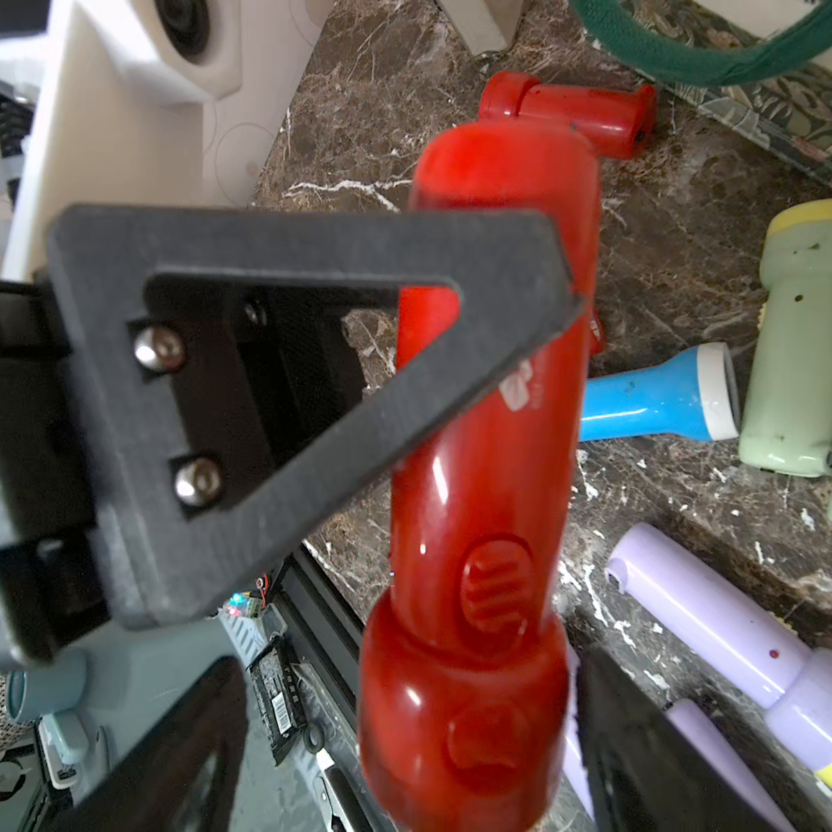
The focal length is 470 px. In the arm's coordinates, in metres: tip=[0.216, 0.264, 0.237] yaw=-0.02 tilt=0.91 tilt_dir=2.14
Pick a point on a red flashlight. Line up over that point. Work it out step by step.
Red flashlight: at (482, 469)
Spot straight below the gripper: (412, 678)
Offset right in the picture ~ 0.024 m
Offset up in the picture ~ 0.036 m
Picture right, in the arm's axes = (cos(yaw), sin(yaw)) = (cos(-0.02), sin(-0.02)) = (1.000, -0.020)
Picture up, in the arm's axes = (-sin(yaw), cos(yaw)) = (0.020, 1.000)
Move = offset right * picture right + offset up * picture up = 0.024 * (1.000, -0.020) + 0.036 * (0.020, 1.000) = (0.025, 0.036) m
Target = tip + move = (0.216, 0.264) + (0.025, 0.036) = (0.241, 0.300) m
Length of the move = sqrt(0.025**2 + 0.036**2) = 0.044 m
Lined up before the move (within 0.02 m)? 0.044 >= 0.02, so no
